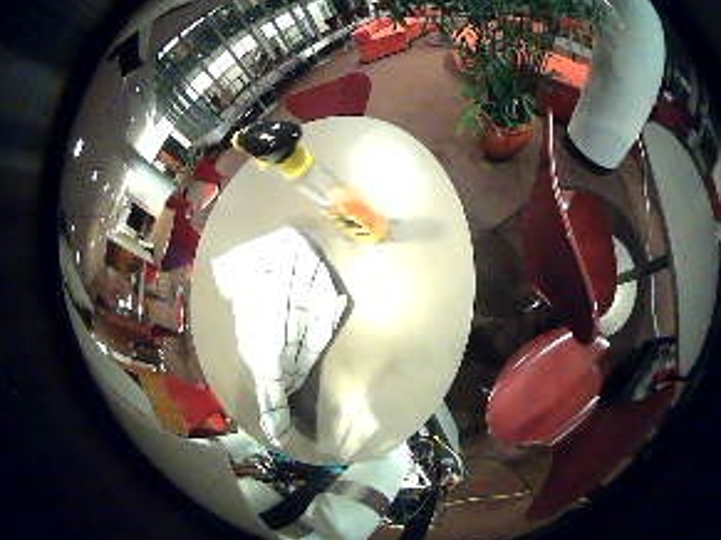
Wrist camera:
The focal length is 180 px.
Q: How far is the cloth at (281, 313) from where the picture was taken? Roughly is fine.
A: Approximately 0.30 m
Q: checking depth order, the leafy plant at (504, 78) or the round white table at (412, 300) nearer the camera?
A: The round white table
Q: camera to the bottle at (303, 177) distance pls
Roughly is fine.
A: Approximately 0.17 m
